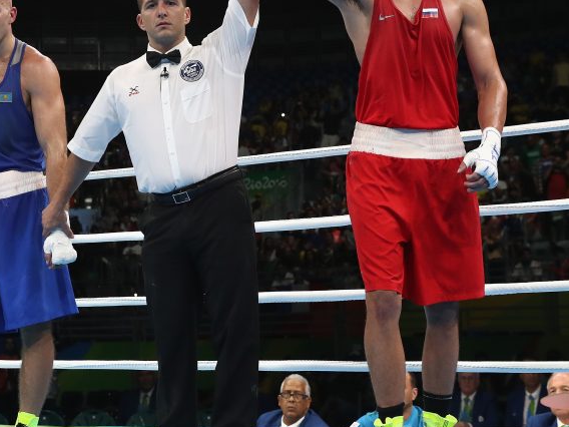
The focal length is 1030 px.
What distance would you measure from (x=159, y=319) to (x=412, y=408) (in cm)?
276

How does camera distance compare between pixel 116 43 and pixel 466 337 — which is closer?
pixel 466 337

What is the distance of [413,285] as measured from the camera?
2.69m

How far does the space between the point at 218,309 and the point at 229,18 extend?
2.57 feet

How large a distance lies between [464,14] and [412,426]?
3.08m

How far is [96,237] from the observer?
392 centimetres

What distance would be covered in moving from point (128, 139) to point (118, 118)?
96 mm

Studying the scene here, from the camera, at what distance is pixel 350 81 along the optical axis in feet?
47.5

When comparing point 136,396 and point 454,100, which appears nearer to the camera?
point 454,100

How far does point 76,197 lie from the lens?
13.5 metres

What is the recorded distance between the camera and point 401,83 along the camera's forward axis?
2670 mm

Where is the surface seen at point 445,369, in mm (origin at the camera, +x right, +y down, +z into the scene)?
(418, 406, 2735)

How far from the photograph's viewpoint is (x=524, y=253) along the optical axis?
32.9 feet

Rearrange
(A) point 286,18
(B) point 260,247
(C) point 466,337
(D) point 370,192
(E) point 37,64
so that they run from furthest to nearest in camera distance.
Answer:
1. (A) point 286,18
2. (B) point 260,247
3. (C) point 466,337
4. (E) point 37,64
5. (D) point 370,192

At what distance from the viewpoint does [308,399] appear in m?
5.12

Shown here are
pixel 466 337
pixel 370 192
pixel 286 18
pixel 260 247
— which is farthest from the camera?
pixel 286 18

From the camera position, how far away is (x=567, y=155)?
10883mm

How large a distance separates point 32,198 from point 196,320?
0.69 metres

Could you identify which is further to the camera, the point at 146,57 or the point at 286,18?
the point at 286,18

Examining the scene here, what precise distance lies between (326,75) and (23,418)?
12398 millimetres

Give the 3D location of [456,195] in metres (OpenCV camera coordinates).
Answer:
(0.44, -0.05, 2.69)

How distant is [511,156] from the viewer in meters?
11.5

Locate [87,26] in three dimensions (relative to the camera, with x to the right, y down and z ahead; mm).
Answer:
(-3112, -2955, 15977)
